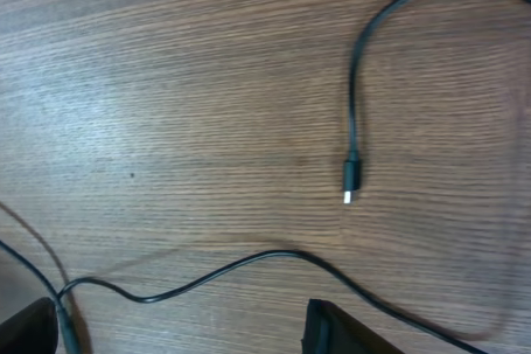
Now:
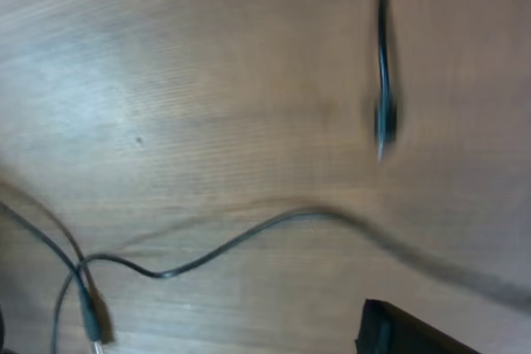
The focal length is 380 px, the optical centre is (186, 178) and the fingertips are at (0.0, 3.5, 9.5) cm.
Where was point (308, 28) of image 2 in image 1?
[289, 89]
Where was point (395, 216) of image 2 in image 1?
[356, 259]
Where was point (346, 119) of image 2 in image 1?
[317, 171]
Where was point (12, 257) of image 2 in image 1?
out of view
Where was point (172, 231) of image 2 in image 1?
[156, 260]
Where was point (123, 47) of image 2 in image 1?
[125, 91]
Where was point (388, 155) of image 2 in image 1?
[352, 206]
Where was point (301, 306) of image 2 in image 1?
[272, 338]
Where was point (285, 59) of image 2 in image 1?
[267, 115]
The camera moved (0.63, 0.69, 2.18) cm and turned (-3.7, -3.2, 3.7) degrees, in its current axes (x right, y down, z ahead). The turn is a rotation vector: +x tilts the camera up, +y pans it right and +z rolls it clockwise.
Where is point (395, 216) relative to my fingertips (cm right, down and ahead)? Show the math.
In image 1: (356, 259)
Lens distortion: small
With the camera's turn undone = (356, 259) rotated by (3.7, 3.2, -3.7) degrees = (384, 224)
Disparity in x = 384 - 395 = -11 px
Pixels from centre = 384 - 186 = 198 px
Depth = (focal length * move right - pixels from centre * move ahead) / disparity = (380 * 0.63 - 198 * 2.18) / (-11) = (239.4 - 431.64) / (-11) = -192.24 / (-11) = 17.5 cm
Right of the camera = (x - centre x) * depth / focal length = (395 - 186) * 17.5 / 380 = 9.6 cm
Down from the camera = (y - centre y) * depth / focal length = (216 - 178) * 17.5 / 380 = 1.8 cm
From the fingertips = (right, down, depth) - fingertips = (9.6, 1.8, 17.5) - (0.0, 3.5, 9.5) = (9.6, -1.7, 8.0) cm
Would closing now pinch that exact spot? no
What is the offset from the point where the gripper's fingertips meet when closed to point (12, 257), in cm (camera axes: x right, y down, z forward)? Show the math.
In image 1: out of view, so can't triangulate
Depth: about 28.6 cm
Right of the camera = (x - centre x) * depth / focal length = (12 - 186) * 28.6 / 380 = -13.1 cm
Down from the camera = (y - centre y) * depth / focal length = (257 - 178) * 28.6 / 380 = 5.9 cm
From the fingertips = (right, down, depth) - fingertips = (-13.1, 5.9, 28.6) - (0.0, 3.5, 9.5) = (-13.1, 2.4, 19.1) cm
Would closing now pinch that exact spot? no
